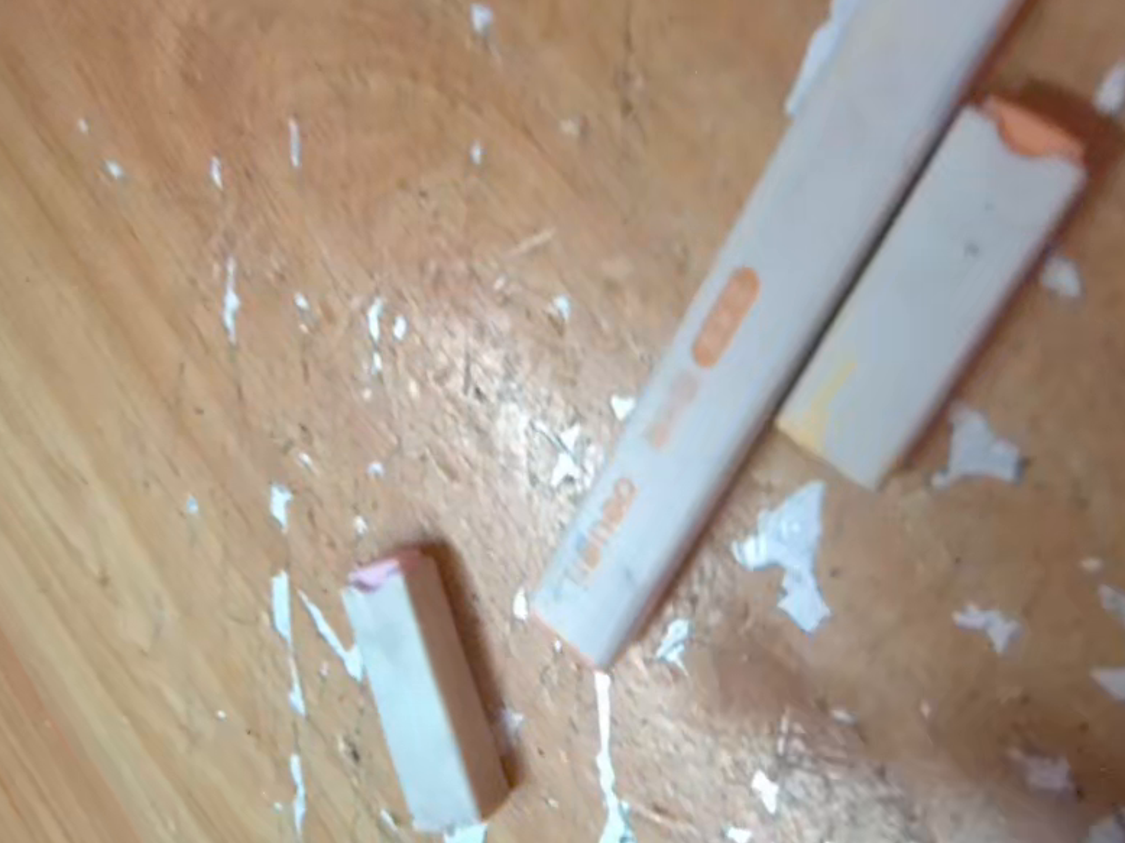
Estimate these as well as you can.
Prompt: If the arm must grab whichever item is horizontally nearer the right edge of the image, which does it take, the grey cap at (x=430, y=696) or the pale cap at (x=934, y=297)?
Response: The pale cap

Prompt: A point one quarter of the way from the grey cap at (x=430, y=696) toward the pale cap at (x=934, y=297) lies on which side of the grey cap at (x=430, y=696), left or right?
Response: Right

